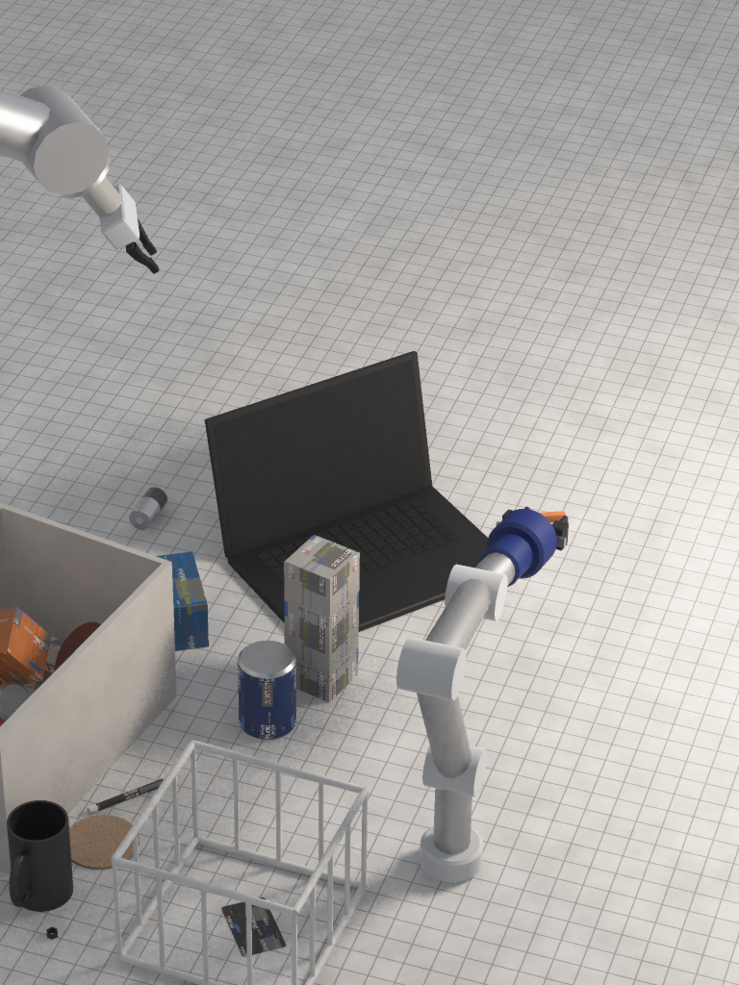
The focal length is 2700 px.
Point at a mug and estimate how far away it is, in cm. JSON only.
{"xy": [39, 856], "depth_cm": 314.1}
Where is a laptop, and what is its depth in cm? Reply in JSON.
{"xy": [341, 489], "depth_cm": 380.3}
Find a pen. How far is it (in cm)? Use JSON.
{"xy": [124, 796], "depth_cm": 334.5}
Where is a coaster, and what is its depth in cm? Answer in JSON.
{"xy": [98, 841], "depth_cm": 328.7}
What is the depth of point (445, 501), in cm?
385.1
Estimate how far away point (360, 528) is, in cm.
379.5
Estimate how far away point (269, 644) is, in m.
3.431
